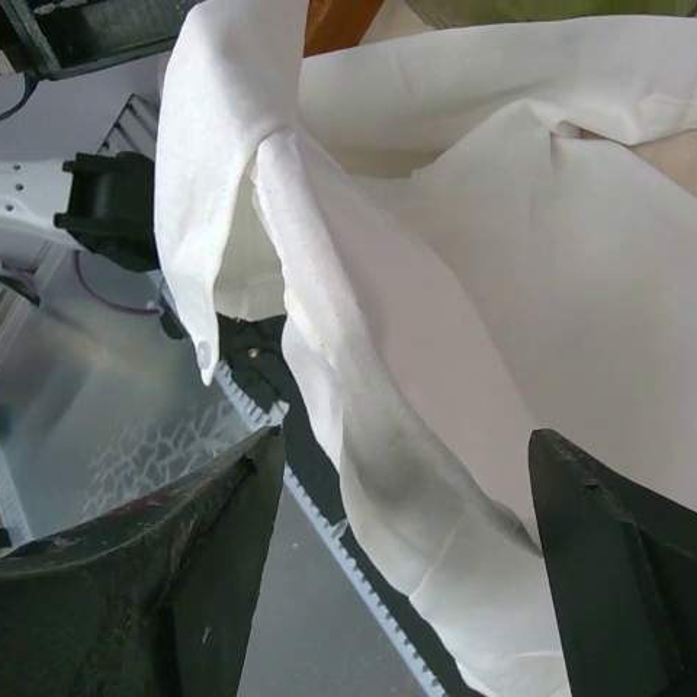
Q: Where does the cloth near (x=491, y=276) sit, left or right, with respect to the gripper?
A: right
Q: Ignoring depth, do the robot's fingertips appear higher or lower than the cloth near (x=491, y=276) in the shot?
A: lower
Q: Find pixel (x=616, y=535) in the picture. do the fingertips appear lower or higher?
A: higher
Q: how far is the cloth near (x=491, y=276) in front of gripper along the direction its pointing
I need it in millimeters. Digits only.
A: 221
